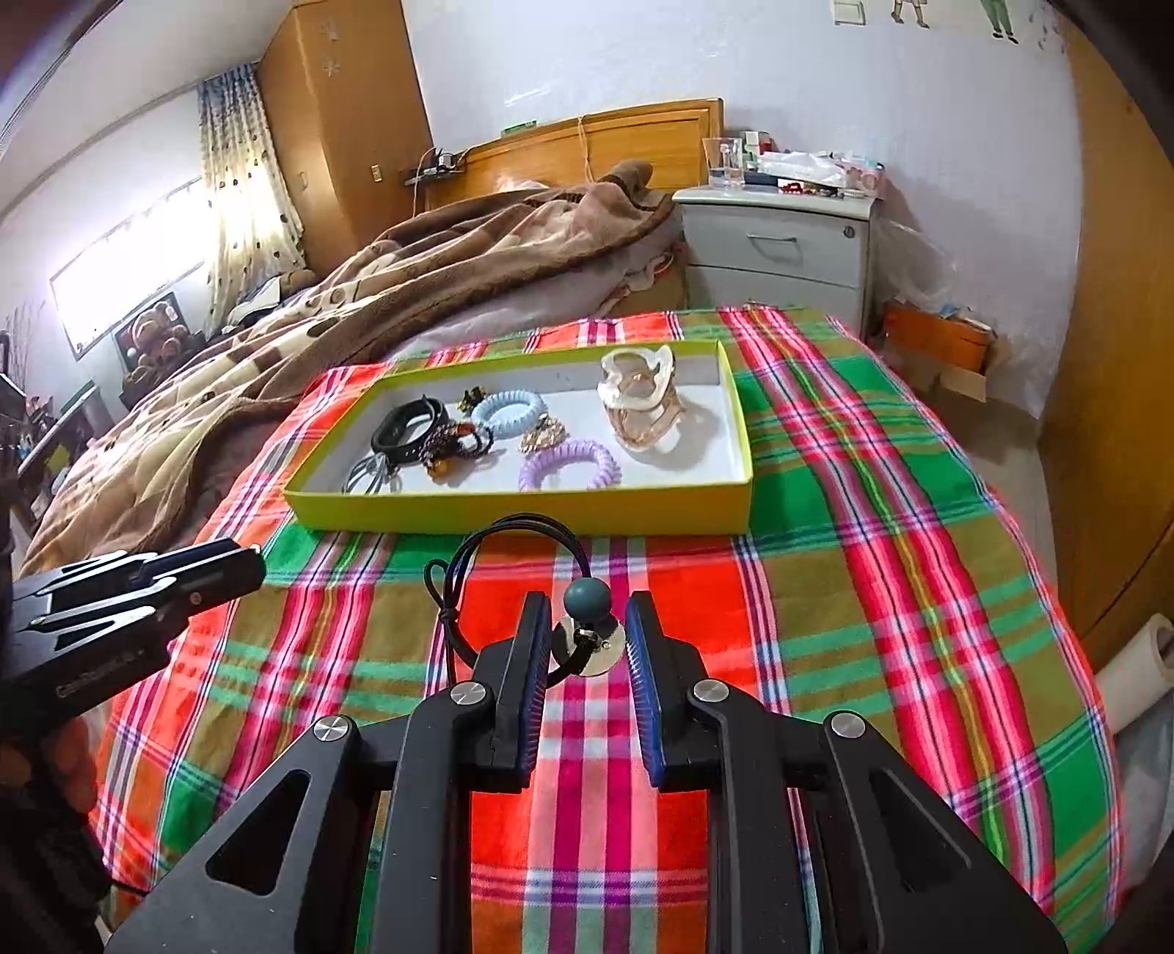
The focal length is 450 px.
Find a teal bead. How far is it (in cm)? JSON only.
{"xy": [588, 597], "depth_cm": 11.5}
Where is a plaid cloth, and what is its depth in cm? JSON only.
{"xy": [882, 588], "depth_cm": 16.7}
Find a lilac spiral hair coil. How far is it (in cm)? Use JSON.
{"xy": [552, 459], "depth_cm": 26.2}
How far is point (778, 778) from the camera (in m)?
0.052
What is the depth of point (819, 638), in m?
0.159
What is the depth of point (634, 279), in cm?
83.7
